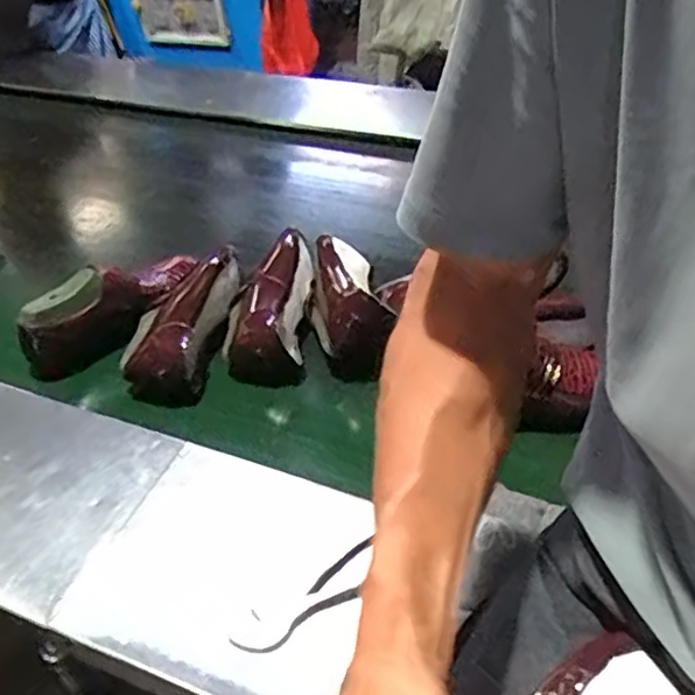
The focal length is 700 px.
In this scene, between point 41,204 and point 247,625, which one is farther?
point 41,204

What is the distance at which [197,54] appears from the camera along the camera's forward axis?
2.713 metres

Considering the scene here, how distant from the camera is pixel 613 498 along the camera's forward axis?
384mm

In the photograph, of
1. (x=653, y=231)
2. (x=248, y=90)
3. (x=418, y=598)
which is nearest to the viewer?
(x=653, y=231)

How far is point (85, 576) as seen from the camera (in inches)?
25.32

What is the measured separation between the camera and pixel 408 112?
173.0cm

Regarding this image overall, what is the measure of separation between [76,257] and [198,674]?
1153 mm

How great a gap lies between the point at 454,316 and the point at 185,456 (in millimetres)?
427

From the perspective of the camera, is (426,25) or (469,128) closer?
(469,128)

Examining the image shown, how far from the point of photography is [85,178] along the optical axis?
155.6 centimetres

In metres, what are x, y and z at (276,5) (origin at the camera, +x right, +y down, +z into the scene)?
(-0.264, -1.283, 2.637)

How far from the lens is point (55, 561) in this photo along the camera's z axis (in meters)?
0.662

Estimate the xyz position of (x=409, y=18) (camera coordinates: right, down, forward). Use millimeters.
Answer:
(146, -769, 1643)

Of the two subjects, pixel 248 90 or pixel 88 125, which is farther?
pixel 88 125

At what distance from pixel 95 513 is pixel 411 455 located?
44.5cm

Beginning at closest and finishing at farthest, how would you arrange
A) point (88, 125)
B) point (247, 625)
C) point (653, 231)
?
point (653, 231) < point (247, 625) < point (88, 125)

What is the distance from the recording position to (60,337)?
86.8cm

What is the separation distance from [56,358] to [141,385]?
0.121 metres

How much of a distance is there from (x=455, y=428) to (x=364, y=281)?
56.5 centimetres

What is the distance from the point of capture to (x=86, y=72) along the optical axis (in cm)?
196.7

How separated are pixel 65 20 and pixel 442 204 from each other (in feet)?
6.295

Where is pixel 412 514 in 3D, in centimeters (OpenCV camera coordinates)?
(3.3, 8.5, 35.7)

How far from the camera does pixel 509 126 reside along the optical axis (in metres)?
0.332
